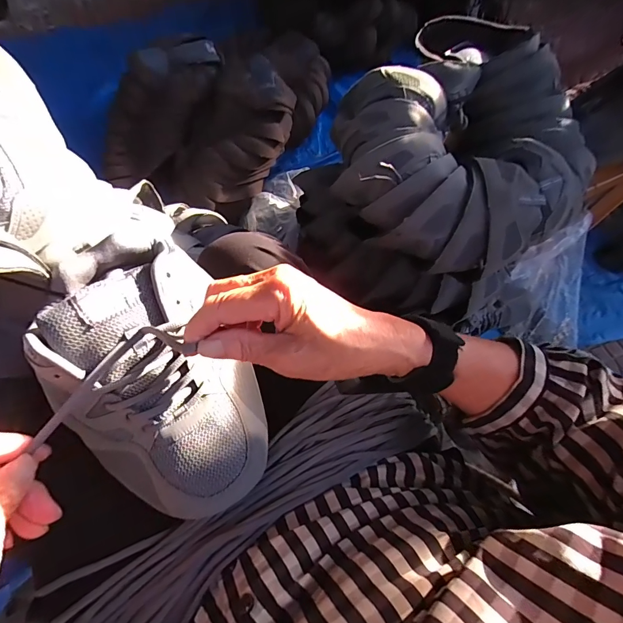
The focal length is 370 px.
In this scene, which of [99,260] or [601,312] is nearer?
[99,260]

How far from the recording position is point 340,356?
0.722 ft

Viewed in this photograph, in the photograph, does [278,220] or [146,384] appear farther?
[278,220]

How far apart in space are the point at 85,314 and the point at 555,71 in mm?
677

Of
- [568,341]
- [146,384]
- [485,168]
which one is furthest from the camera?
[568,341]

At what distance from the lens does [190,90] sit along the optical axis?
835 mm

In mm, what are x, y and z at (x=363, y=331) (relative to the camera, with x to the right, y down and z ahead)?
(32, 12, 229)

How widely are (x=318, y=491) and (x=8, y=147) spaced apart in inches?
14.64

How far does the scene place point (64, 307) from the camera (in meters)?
0.249

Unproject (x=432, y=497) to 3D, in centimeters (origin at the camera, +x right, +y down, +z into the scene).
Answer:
(10.0, 15.4, 30.3)

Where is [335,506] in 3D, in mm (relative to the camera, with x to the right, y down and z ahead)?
(19, 156, 294)

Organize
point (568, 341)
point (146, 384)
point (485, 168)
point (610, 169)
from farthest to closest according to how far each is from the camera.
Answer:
1. point (568, 341)
2. point (610, 169)
3. point (485, 168)
4. point (146, 384)

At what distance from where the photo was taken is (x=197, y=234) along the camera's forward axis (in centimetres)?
65.7

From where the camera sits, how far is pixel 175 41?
2.642ft

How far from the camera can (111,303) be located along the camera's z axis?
0.260m

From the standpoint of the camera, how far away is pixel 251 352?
22.5 centimetres

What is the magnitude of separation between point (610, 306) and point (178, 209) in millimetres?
984

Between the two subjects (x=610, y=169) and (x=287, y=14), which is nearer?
(x=610, y=169)

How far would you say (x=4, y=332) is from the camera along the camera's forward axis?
0.303 metres

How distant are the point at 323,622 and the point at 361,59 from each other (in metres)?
1.238

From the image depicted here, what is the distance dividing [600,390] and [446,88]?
0.457m

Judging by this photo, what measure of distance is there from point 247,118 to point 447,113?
447 millimetres

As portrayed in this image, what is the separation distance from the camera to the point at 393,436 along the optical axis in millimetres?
348
